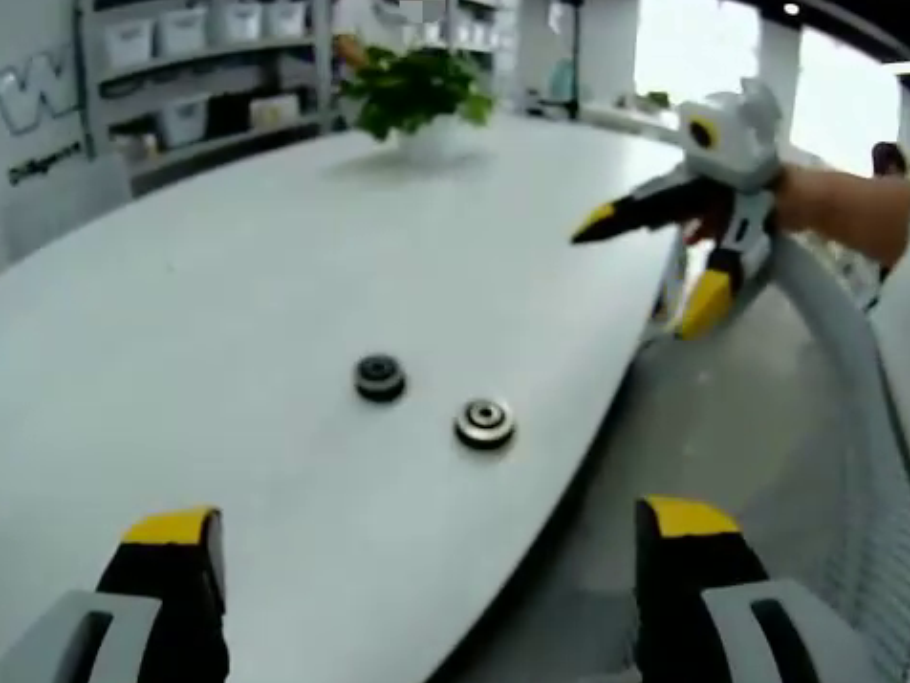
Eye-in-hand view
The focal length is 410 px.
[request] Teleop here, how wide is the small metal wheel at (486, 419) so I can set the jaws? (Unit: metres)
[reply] approximately 0.041 m
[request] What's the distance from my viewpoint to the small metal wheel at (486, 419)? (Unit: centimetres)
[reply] approximately 28.4 cm
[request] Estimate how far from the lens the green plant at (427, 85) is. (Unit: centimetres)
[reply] approximately 76.9 cm
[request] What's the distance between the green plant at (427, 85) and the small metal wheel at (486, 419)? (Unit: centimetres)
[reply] approximately 75.4 cm
